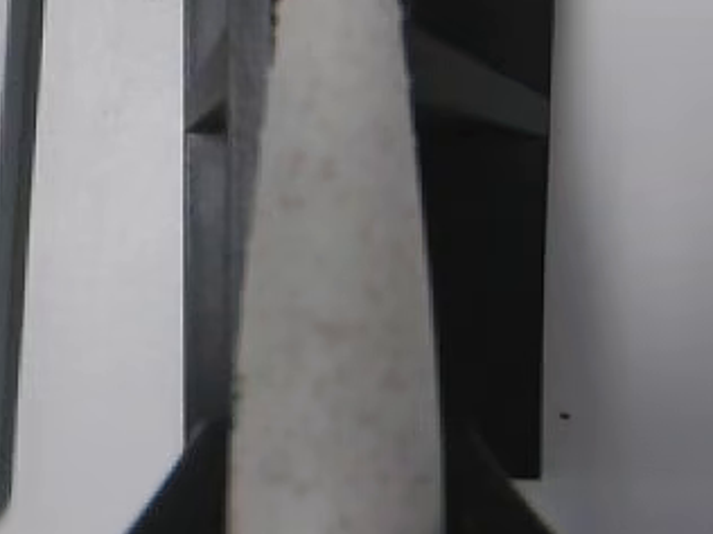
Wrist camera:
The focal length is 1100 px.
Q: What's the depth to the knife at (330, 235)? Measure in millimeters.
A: Looks like 93 mm.
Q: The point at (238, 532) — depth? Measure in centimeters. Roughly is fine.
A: 9 cm or so.
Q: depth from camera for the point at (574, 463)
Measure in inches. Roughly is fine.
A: I'd say 10 in.
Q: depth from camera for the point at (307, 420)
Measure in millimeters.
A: That's 85 mm.
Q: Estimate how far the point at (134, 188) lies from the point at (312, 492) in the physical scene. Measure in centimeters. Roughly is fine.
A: Estimated: 17 cm.
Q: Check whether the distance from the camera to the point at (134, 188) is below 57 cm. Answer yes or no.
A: yes
